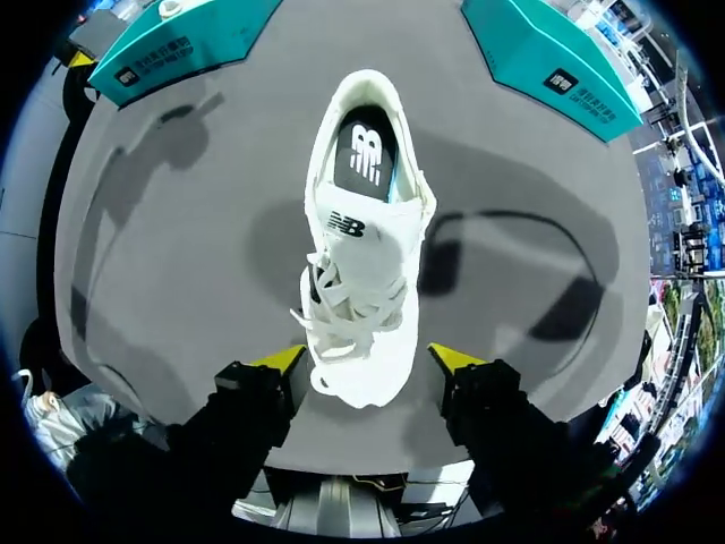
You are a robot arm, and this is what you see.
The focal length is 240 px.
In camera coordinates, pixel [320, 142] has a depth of 0.168 metres.
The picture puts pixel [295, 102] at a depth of 0.249 metres.
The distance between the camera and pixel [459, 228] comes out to 0.256 metres.
